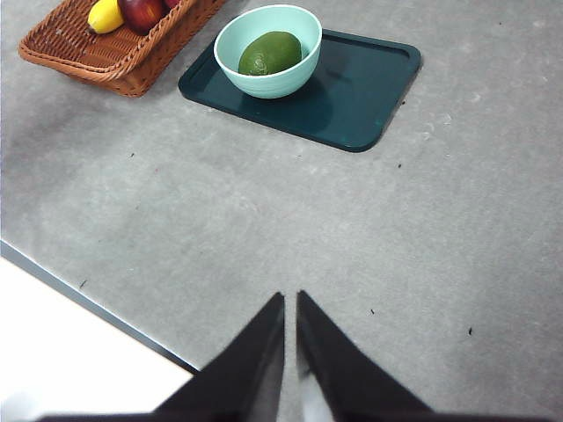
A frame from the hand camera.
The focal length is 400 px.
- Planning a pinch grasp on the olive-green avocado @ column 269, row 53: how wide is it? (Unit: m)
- About 0.06 m, judging by the image.
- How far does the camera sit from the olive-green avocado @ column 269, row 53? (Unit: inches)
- Maybe 17 in.
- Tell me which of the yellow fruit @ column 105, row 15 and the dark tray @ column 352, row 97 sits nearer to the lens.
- It looks like the dark tray is nearer.
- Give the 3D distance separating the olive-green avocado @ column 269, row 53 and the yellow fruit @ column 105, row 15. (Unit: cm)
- Approximately 28 cm.
